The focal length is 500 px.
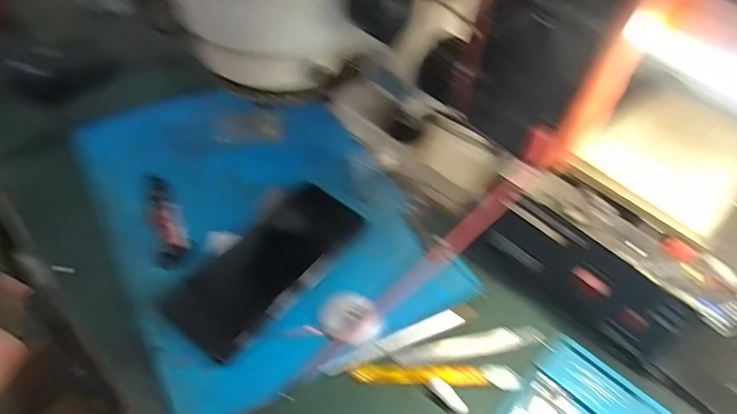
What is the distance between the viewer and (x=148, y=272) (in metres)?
0.392

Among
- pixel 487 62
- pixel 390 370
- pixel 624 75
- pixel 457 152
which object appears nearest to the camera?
pixel 624 75

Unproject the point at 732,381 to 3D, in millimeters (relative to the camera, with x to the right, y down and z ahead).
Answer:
(249, 120, 340)

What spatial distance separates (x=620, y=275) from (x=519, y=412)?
12.0 centimetres

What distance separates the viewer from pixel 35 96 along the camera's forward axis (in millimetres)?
493

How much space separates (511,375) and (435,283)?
9.0 cm

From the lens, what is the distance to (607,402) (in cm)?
35.2

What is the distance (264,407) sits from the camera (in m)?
0.328

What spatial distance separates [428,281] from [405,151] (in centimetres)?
15.6

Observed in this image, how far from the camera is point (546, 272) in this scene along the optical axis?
1.274ft

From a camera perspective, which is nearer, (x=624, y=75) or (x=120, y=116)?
(x=624, y=75)

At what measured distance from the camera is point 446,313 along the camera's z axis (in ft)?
1.276

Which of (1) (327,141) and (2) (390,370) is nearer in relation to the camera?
(2) (390,370)

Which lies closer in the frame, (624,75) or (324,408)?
(624,75)

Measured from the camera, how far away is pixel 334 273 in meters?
0.399

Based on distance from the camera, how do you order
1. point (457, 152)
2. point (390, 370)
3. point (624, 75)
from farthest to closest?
point (457, 152) → point (390, 370) → point (624, 75)

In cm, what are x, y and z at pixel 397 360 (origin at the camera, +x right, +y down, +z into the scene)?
(2.1, 11.2, 36.2)

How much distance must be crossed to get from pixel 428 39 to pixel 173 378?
308 mm

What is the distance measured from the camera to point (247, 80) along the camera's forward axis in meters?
0.304

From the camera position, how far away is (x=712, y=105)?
1.483 feet

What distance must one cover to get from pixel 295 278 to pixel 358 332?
65 mm

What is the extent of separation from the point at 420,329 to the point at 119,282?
236mm

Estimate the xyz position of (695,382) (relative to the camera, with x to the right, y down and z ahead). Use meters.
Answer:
(0.231, 0.124, 0.351)
